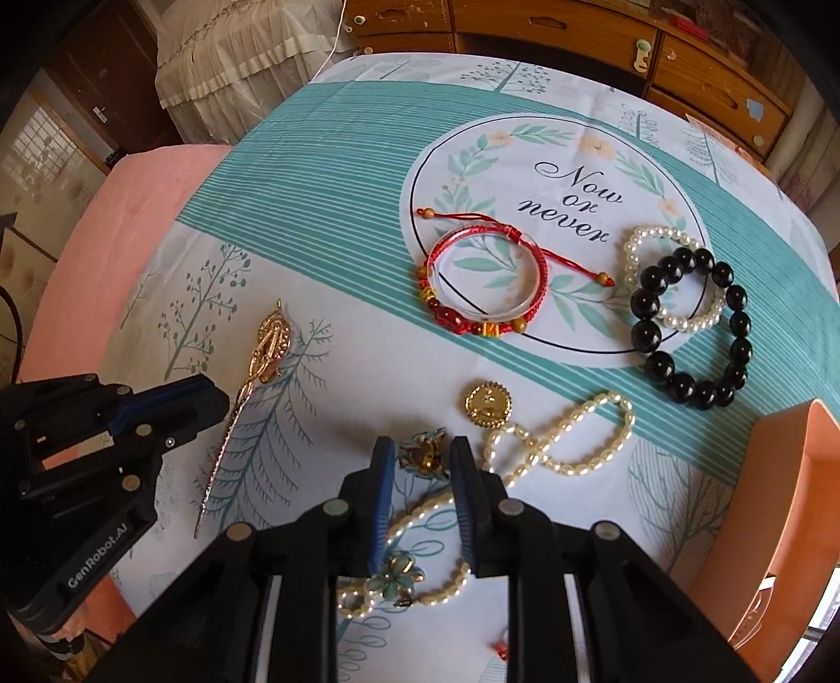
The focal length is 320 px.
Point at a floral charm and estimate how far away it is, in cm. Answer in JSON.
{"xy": [424, 456], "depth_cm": 12.5}
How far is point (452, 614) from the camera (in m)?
0.109
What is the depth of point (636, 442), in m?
0.117
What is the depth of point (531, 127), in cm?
18.1
